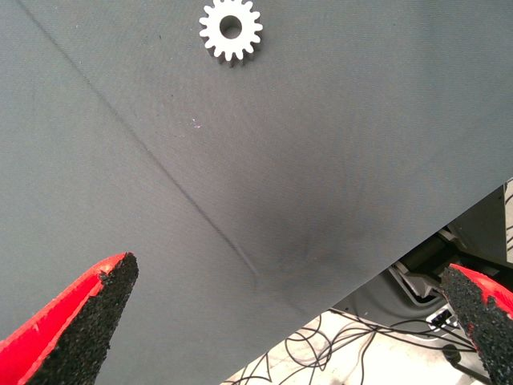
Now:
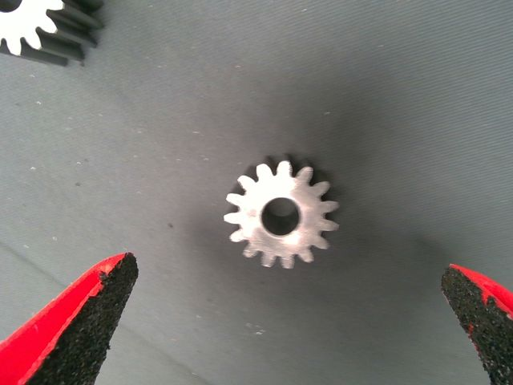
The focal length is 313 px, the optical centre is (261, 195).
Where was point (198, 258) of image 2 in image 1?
[172, 64]
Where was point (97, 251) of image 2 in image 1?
[106, 43]
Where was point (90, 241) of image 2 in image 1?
[103, 35]
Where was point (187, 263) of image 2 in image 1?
[165, 65]
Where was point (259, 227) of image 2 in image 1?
[216, 31]
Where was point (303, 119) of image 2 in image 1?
out of view
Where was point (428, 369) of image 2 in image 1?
[298, 172]
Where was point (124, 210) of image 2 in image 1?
[132, 18]
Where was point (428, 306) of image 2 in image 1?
[305, 128]
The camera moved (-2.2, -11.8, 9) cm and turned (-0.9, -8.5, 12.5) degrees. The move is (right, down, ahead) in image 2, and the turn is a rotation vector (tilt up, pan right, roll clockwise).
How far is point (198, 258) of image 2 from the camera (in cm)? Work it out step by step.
Match in image 1: (172, 64)
Lens distortion: small
Corrected for the turn = (172, 64) rotated by (0.9, 8.5, -12.5) degrees = (194, 80)
Parallax in y = 80 - 258 = -178 px
Pixels from centre = 80 - 195 = -115 px
Depth = (focal length × move down - pixels from centre × move ahead) / parallax = (313 × (-11.8) - (-115) × 9) / (-178) = (-3693.4 - (-1035)) / (-178) = -2658.4 / (-178) = 14.9 cm
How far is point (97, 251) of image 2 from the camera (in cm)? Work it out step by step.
Match in image 1: (106, 43)
Lens distortion: small
Corrected for the turn = (106, 43) rotated by (0.9, 8.5, -12.5) degrees = (132, 77)
Parallax in y = 77 - 251 = -174 px
Pixels from centre = 77 - 195 = -118 px
Depth = (focal length × move down - pixels from centre × move ahead) / parallax = (313 × (-11.8) - (-118) × 9) / (-174) = (-3693.4 - (-1062)) / (-174) = -2631.4 / (-174) = 15.1 cm
